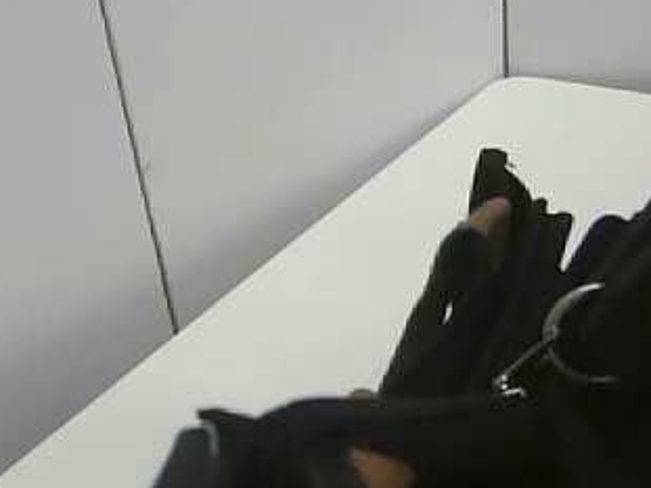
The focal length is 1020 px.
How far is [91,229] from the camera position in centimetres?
58.7

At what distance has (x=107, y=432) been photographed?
0.536 m

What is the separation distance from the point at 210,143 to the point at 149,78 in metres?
0.068

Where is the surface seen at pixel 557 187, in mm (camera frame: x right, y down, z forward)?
(153, -38, 698)

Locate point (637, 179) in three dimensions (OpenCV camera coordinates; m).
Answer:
(0.200, -0.042, 0.685)

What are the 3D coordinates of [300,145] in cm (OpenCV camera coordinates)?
(-1.7, -6.8, 70.7)

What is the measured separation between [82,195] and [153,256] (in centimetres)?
7.2

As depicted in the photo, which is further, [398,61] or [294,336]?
[398,61]

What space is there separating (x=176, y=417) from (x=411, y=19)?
1.216 ft

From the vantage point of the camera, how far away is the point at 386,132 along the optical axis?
0.775 m

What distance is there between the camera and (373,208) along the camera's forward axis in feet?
2.313

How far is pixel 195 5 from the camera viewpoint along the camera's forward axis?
23.78 inches

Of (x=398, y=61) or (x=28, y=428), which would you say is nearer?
(x=28, y=428)

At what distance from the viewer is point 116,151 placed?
1.922 feet

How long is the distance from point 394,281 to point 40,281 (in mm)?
209

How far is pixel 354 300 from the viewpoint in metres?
0.612

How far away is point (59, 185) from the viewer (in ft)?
1.844

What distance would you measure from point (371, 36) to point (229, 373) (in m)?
0.289

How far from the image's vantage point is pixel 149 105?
0.596 meters

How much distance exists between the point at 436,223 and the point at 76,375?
0.250 metres

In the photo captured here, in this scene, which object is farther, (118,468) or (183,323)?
(183,323)
